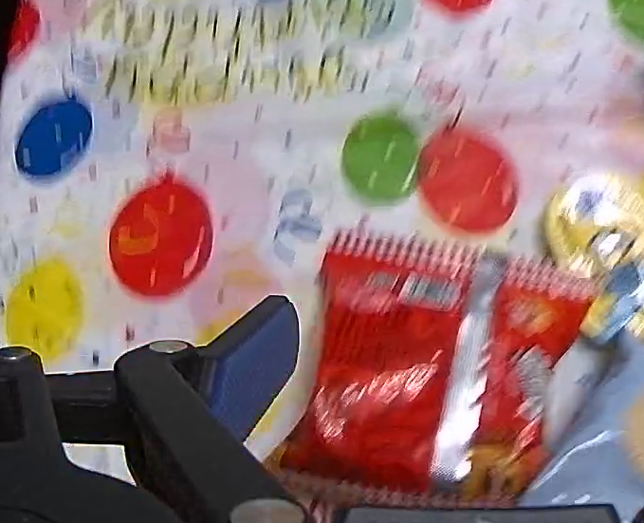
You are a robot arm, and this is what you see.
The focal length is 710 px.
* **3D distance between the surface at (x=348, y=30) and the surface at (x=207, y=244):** 122mm.
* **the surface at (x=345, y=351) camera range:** 235mm.
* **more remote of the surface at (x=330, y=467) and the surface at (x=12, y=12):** The surface at (x=12, y=12).
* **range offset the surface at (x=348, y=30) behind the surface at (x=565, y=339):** 86mm.
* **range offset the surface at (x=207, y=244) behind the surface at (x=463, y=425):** 69mm.
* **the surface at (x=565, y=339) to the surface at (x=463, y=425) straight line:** 51mm.
